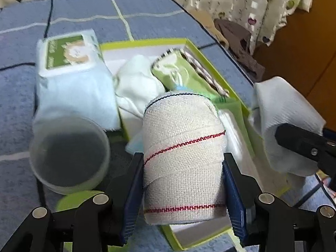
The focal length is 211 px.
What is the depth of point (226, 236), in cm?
18.1
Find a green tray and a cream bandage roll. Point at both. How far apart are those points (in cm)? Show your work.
Green tray: at (145, 43), depth ≈ 32.2 cm
Cream bandage roll: at (184, 153), depth ≈ 9.8 cm
Offset across the image ≈ 13.4 cm
Depth offset = 32.2 - 9.8 = 22.4 cm
Straight-line distance = √(offset across the image² + depth offset²) = √(13.4² + 22.4²) = 26.1 cm
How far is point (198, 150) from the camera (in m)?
0.099
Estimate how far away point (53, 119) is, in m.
0.159
